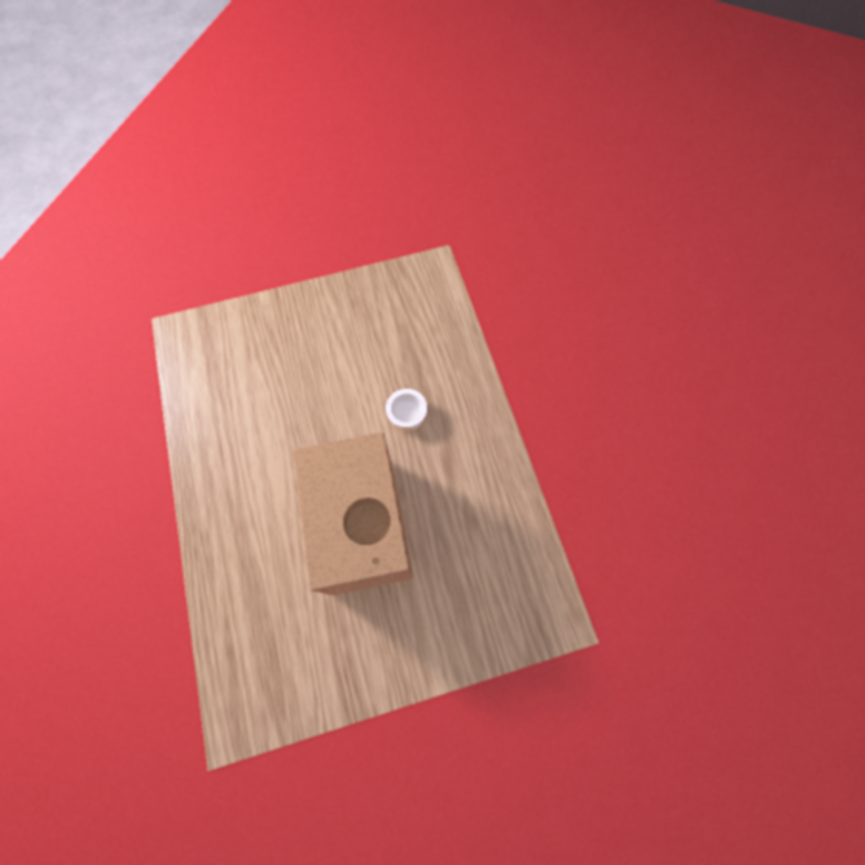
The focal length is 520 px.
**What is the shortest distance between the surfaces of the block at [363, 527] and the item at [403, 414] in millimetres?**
27

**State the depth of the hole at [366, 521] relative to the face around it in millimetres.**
16

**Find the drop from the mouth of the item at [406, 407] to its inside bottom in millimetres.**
12

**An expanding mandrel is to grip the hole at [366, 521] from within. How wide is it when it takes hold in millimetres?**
30

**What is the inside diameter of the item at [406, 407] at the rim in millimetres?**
26

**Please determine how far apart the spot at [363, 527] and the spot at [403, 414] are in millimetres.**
116

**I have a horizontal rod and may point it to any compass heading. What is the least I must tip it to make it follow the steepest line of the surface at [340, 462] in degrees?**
0

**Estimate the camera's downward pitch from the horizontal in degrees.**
70

